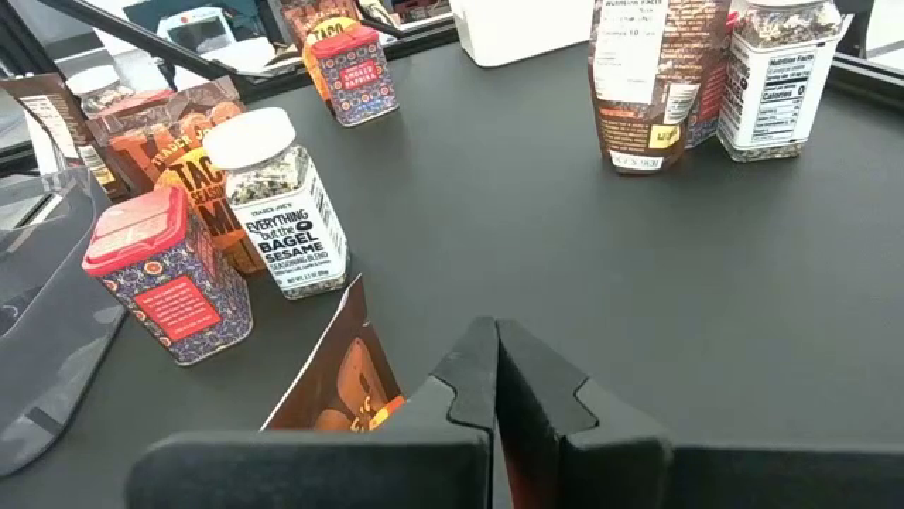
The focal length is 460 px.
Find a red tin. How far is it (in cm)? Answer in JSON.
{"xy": [167, 277], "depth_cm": 22.9}
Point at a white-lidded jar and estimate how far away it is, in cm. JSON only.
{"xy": [287, 208], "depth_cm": 24.5}
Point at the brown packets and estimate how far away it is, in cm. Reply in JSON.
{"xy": [180, 167], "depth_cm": 27.0}
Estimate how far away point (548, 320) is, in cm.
23.4
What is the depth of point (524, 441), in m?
0.075
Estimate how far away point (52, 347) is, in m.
0.246
